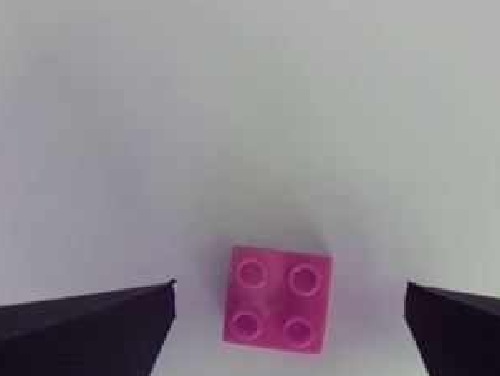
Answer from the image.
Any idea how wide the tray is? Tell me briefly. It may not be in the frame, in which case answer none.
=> none
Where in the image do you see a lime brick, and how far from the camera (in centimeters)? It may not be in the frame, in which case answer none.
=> none
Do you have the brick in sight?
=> yes
